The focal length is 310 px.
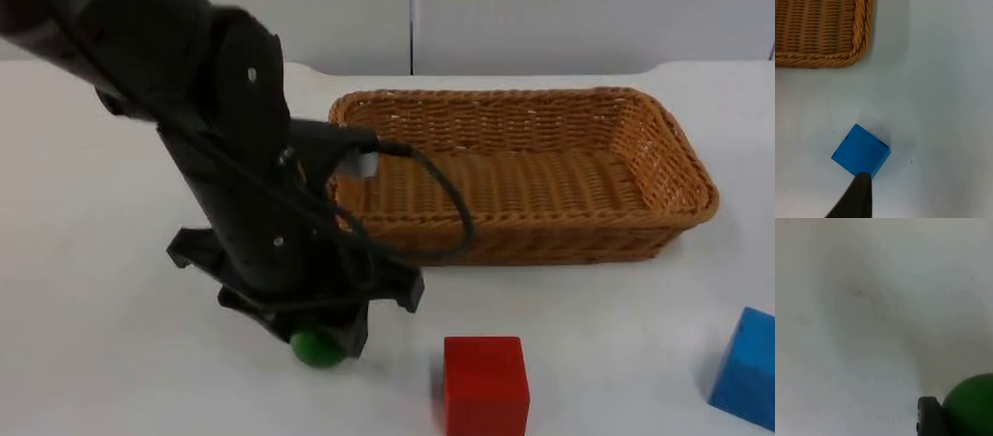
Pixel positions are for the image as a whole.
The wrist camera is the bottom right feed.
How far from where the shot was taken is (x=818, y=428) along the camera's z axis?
141 millimetres

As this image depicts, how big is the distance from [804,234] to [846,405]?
0.076 metres

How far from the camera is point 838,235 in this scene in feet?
0.407

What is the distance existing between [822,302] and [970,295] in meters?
0.064

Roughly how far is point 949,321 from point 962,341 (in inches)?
0.44

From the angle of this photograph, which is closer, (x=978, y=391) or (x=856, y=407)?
(x=978, y=391)

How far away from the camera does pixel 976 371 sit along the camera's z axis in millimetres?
145

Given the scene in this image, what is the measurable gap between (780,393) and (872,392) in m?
0.040

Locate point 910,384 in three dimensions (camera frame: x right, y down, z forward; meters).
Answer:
(0.012, 0.026, 0.142)

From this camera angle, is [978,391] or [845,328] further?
[845,328]

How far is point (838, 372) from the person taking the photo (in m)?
0.136

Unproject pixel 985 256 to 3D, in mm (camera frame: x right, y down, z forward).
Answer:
(43, -30, 133)

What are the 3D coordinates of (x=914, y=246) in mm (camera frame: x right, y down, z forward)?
(12, -33, 129)

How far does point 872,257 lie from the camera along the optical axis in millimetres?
128

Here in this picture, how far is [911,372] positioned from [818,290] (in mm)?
55

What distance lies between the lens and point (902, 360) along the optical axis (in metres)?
0.139

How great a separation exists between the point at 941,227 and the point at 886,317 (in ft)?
0.142

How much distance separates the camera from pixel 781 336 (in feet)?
0.427

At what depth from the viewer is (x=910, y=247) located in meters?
0.129

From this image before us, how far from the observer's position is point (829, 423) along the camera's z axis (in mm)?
141

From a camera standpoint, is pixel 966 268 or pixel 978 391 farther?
pixel 966 268
